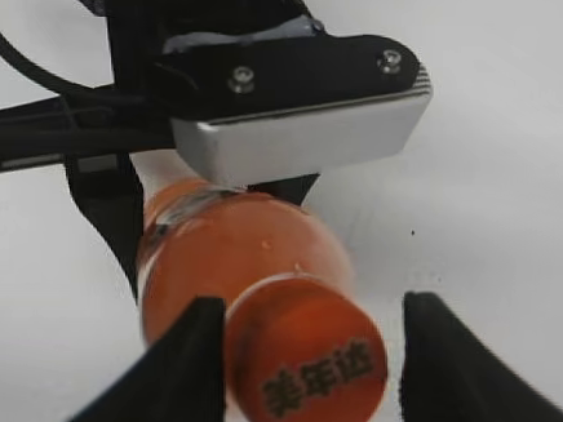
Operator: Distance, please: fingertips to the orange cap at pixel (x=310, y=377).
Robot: 0.8 cm.
